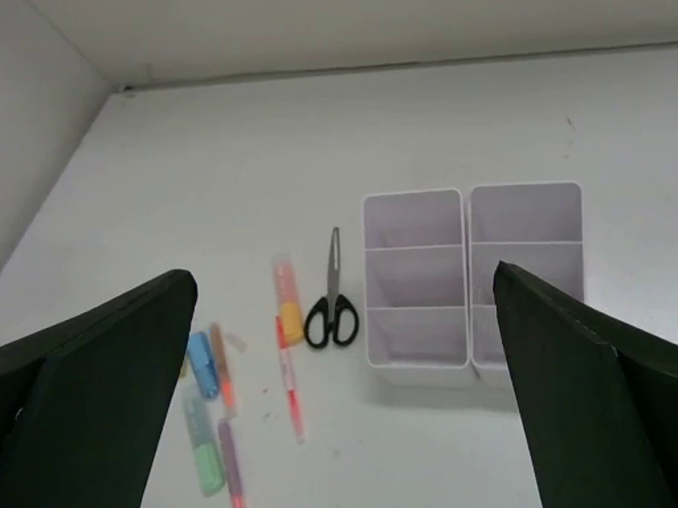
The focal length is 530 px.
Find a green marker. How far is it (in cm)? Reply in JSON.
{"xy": [209, 470], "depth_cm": 53.1}
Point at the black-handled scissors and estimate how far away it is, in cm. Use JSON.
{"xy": [330, 306], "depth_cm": 59.8}
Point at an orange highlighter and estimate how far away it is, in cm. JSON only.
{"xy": [284, 269], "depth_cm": 64.8}
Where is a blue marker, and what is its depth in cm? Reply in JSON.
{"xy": [201, 357], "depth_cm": 60.3}
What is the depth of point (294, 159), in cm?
75.3
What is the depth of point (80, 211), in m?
0.837
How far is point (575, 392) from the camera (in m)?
0.093
